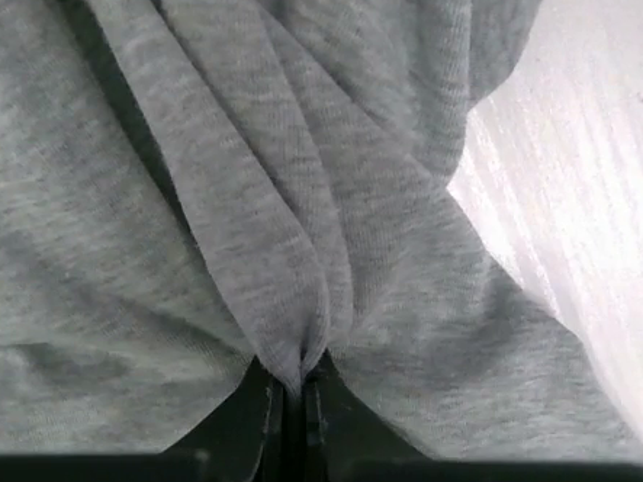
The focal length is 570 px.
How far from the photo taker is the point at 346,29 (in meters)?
0.114

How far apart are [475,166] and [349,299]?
0.050m

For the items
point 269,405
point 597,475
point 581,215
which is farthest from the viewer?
point 581,215

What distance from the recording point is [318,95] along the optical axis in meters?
0.116

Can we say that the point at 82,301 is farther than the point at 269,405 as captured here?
Yes

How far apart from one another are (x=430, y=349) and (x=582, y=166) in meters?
0.060

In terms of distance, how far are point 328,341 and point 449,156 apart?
0.160 ft

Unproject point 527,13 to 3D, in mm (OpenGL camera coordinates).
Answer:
(44, 49, -126)

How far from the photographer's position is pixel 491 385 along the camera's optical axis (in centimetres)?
13.8

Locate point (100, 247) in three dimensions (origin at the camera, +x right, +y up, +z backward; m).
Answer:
(-0.046, -0.001, -0.117)

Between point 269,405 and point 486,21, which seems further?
point 486,21

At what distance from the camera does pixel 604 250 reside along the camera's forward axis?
0.149m

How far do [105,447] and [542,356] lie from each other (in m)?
0.112

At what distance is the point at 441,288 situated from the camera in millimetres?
133

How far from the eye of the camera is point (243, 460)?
0.074 metres

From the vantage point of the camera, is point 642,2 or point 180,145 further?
point 642,2

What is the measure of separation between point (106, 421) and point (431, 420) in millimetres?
81

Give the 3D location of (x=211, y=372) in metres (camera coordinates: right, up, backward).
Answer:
(-0.026, -0.031, -0.130)

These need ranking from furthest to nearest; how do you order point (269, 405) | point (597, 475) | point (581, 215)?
point (581, 215), point (269, 405), point (597, 475)

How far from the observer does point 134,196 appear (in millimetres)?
117

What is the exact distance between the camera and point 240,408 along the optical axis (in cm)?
9.7

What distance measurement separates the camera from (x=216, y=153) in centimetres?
11.1

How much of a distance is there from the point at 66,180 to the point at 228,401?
0.180 ft
